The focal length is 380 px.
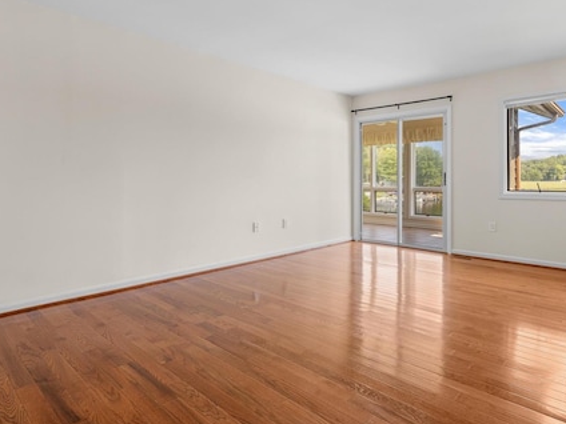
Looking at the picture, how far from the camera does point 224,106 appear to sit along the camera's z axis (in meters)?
4.67

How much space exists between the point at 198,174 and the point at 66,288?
66.3 inches

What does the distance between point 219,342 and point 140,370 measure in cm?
51

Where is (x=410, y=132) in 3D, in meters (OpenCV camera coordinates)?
(2.04, -1.26, 5.85)

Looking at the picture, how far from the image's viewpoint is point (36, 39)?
130 inches

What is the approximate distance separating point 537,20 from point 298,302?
10.9ft

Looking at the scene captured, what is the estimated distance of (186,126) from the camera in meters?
4.33

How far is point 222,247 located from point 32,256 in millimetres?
1903

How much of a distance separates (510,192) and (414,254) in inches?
59.2

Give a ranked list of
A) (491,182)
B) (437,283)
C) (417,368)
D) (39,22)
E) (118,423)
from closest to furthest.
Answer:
1. (118,423)
2. (417,368)
3. (39,22)
4. (437,283)
5. (491,182)

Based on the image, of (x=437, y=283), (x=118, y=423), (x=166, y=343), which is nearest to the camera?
(x=118, y=423)

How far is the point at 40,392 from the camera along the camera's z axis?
84.5 inches

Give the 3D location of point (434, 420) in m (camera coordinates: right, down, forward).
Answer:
(0.68, 0.93, 1.74)

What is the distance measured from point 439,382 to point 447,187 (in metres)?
3.83

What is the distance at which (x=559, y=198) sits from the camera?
14.1ft

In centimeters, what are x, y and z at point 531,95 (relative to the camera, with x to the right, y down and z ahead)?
(311, -145, 443)

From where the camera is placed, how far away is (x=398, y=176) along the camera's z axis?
237 inches

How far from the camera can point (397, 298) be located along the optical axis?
347cm

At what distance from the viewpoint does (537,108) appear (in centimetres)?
450

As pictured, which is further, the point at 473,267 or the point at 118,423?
the point at 473,267

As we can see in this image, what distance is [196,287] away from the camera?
13.1 feet

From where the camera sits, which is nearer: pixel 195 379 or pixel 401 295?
pixel 195 379

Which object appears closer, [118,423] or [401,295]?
[118,423]
